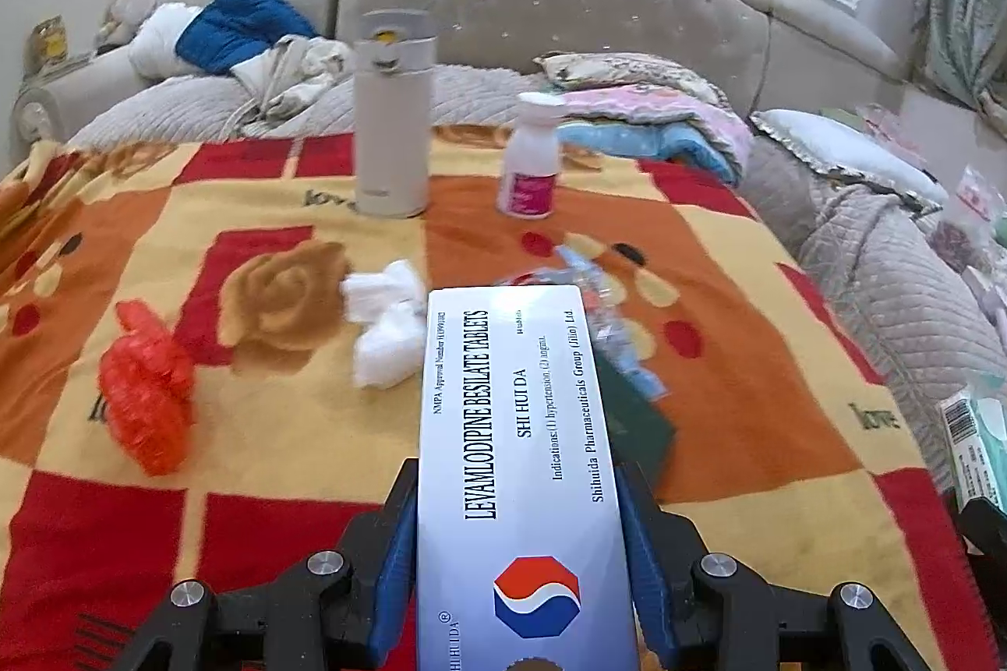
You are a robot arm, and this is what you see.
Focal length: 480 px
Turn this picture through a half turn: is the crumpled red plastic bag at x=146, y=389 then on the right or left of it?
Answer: right
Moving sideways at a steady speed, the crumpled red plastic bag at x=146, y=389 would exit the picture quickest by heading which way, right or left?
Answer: left
